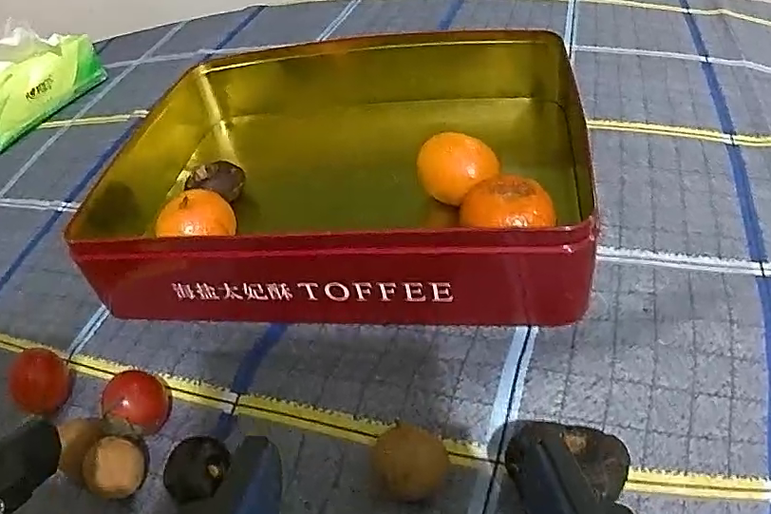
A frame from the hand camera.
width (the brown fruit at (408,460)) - 2.4 cm
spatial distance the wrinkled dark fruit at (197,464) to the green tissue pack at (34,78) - 45.1 cm
